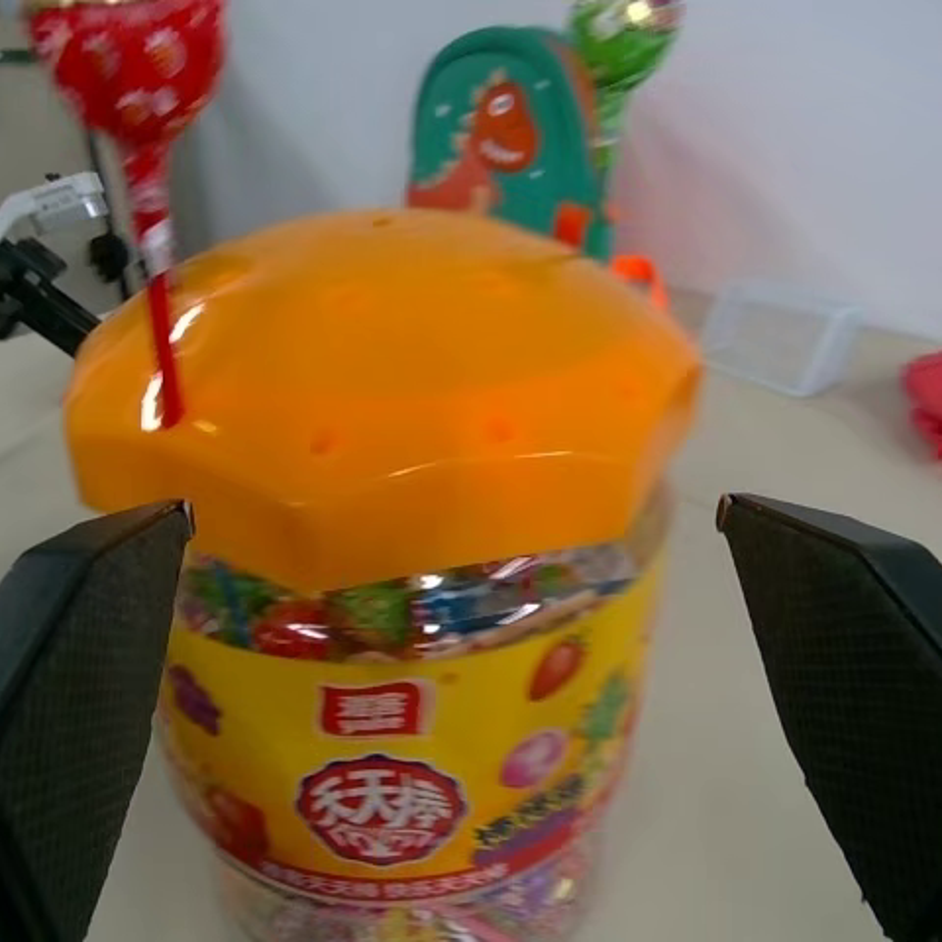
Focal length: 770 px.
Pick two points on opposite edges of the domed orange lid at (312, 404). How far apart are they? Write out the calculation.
Actual span ≈ 12.9 cm
Endpoints: (69, 447), (688, 339)
Span in pixels = √((688 − 69)² + (447 − 339)²) = 628 px
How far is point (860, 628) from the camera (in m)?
0.072
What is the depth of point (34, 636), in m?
0.062
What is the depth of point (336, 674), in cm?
14.2
